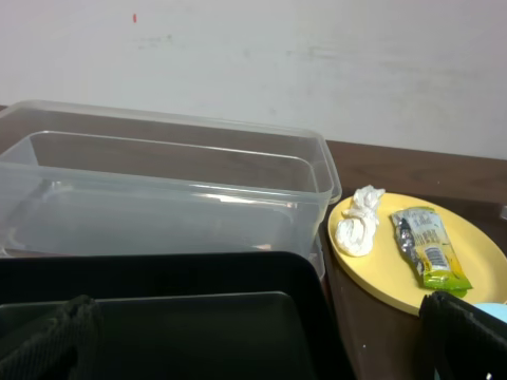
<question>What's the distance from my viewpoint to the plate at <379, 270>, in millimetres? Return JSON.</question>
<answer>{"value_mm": 345}</answer>
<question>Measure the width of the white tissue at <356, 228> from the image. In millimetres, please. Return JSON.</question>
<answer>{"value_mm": 34}</answer>
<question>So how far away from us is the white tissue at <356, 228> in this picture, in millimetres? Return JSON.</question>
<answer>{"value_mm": 364}</answer>
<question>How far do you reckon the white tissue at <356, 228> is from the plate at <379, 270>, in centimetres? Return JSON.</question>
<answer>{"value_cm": 4.8}</answer>
